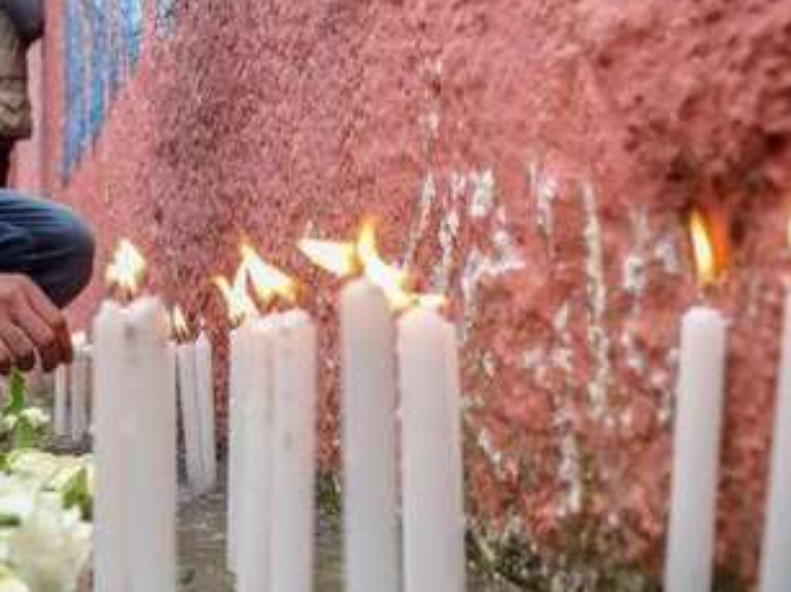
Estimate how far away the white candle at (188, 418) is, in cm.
188.2
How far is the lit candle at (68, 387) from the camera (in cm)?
263.7
